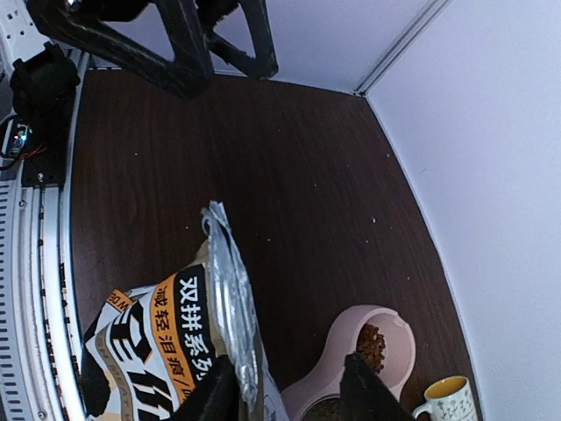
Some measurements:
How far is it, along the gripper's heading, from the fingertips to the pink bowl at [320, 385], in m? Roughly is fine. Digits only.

0.16

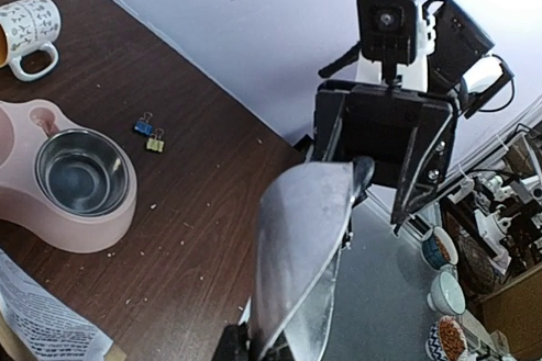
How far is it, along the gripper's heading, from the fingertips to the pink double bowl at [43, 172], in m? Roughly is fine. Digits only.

0.27

